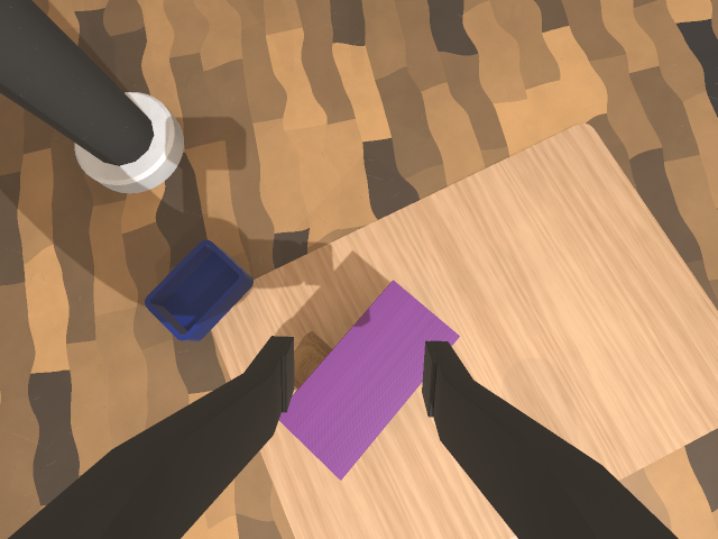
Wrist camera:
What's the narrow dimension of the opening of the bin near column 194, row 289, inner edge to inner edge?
1.6 in
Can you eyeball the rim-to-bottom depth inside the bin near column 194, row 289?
0.8 in
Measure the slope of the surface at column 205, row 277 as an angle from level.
0 deg
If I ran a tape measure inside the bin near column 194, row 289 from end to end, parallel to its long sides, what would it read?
2.5 in
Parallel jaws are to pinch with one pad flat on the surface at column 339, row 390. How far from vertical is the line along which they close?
0 deg
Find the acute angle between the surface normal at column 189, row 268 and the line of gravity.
86 deg
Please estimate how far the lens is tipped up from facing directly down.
12 deg
